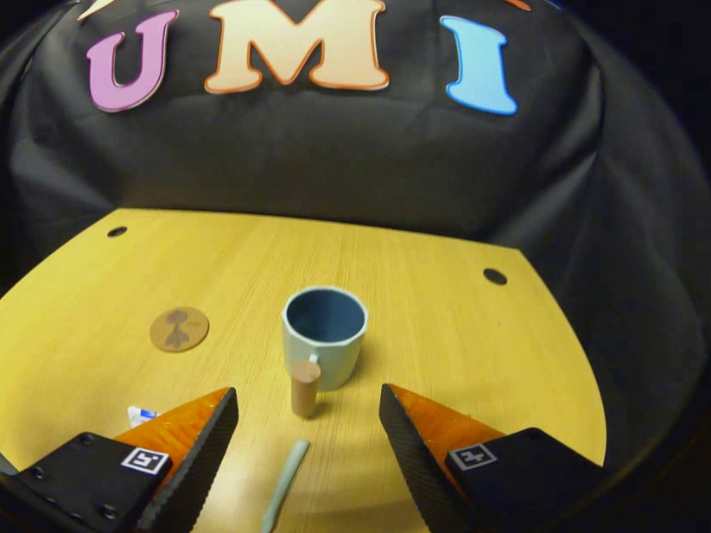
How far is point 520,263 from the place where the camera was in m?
0.575

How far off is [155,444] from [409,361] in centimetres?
29.6

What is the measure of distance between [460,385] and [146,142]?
76.1 cm

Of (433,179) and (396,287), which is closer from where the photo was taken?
(396,287)

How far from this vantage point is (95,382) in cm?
18.9

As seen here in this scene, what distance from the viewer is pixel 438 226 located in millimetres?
643

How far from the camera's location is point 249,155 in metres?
0.514

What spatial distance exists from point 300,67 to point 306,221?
0.393 m

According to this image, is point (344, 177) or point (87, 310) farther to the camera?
point (344, 177)

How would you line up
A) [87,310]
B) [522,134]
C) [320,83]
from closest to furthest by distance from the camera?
[87,310], [320,83], [522,134]

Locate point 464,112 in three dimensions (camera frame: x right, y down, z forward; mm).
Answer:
(248, -366, 474)

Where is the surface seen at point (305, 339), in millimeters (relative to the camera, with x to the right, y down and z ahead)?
(-38, 66, 210)

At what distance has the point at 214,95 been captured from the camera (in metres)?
0.412

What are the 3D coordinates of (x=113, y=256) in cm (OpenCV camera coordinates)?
(-48.2, -2.5, 40.2)

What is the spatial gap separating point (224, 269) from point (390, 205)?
383 mm

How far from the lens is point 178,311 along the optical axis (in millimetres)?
321

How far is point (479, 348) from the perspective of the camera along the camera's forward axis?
1.128 ft

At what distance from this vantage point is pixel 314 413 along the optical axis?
0.241m

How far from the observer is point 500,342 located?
1.163ft

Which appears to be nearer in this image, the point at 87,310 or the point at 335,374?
the point at 335,374

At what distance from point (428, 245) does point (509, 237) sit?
271 mm

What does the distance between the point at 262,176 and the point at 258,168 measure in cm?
2.4

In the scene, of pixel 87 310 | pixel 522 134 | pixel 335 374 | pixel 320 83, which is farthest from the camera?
pixel 522 134
